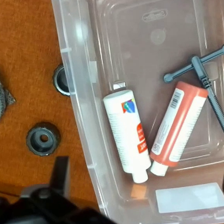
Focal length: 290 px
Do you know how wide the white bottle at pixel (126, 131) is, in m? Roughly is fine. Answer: 0.05 m
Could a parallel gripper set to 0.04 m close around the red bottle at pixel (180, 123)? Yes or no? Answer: no
